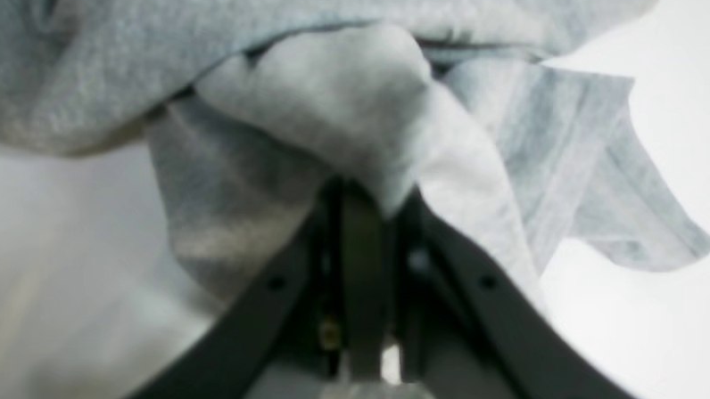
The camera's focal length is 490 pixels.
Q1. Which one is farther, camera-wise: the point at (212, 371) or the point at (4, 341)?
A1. My answer is the point at (4, 341).

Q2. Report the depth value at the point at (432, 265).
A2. The depth is 0.094 meters.

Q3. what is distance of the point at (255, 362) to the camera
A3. That's 0.067 meters.

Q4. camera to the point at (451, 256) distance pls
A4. It's roughly 0.090 meters from the lens.

